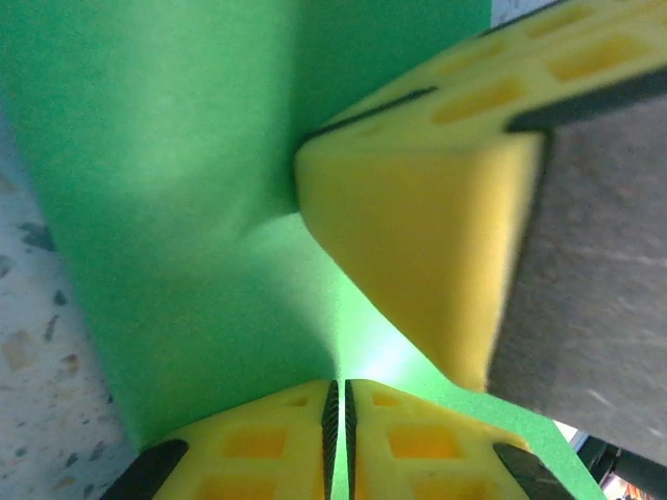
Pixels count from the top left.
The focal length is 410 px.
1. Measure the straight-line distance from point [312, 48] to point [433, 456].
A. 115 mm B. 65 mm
B
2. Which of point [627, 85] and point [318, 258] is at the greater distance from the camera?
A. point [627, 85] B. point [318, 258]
B
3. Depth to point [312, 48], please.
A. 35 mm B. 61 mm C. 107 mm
B
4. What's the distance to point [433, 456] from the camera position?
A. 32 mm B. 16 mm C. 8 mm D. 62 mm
D
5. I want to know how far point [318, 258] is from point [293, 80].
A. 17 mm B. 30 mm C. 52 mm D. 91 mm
B
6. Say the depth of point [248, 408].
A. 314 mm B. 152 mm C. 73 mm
C
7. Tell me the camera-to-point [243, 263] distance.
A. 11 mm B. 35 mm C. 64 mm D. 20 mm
C
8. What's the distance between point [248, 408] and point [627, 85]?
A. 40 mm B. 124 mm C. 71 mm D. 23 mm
C
